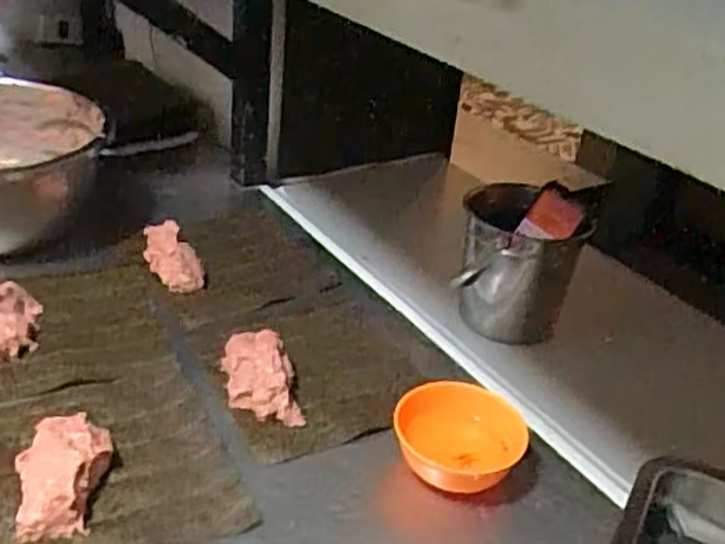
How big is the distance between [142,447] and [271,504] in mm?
127

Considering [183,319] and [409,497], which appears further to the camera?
[183,319]

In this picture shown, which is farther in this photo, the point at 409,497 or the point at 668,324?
the point at 668,324

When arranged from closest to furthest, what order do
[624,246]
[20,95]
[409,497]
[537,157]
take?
[409,497], [624,246], [20,95], [537,157]

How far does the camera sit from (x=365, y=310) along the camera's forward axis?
88.4 centimetres

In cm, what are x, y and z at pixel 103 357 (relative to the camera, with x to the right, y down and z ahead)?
(-24.7, 8.1, 76.2)

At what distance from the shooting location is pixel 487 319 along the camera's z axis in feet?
2.85

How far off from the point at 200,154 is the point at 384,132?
287 mm

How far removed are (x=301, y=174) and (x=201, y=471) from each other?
66.9 centimetres

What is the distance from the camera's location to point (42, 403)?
2.295 feet

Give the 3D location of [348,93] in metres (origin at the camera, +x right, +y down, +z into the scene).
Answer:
(-0.019, -0.242, 1.081)

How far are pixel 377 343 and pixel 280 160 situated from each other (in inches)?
17.64

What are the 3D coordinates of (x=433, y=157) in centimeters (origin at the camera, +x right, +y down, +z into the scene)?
(10.5, -16.9, 118.0)

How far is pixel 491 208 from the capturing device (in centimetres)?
88.5

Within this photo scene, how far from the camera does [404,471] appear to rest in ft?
2.18

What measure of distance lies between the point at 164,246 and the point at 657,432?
577 millimetres

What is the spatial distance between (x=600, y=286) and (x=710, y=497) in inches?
10.97

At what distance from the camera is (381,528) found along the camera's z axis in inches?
24.29

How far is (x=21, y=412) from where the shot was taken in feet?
2.28

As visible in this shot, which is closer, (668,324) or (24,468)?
(24,468)

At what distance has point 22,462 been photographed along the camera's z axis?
61.0 centimetres

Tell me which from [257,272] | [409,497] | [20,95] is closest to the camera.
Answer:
[409,497]

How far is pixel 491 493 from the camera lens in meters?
0.65
